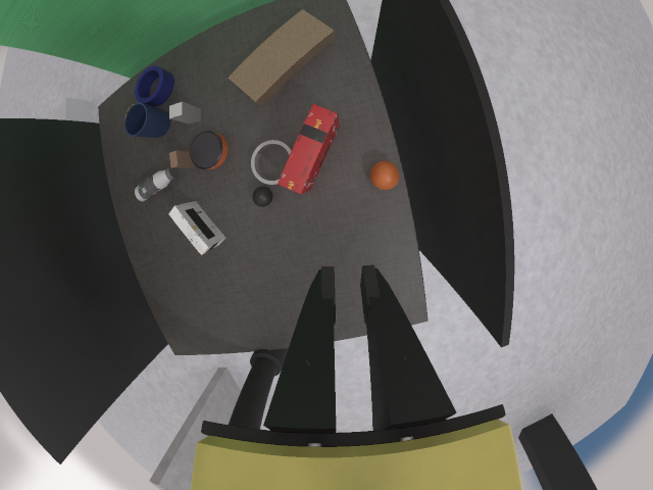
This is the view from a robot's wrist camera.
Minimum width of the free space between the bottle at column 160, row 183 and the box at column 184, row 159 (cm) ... 3.2
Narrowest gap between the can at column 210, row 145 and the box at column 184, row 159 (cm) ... 1.0
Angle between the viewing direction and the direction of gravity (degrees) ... 16
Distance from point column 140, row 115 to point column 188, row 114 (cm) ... 16.1
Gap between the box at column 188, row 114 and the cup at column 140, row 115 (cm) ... 5.5
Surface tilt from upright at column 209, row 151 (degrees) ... 90
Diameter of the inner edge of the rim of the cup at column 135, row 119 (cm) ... 7.1
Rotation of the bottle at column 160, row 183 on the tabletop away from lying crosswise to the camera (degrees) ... 20
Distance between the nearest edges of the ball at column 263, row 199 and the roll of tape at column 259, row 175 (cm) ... 0.6
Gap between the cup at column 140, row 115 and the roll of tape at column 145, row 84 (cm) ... 1.4
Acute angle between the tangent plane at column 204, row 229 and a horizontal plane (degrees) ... 90
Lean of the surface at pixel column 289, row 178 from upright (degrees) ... 90
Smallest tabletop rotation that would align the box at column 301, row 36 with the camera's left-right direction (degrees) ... 45
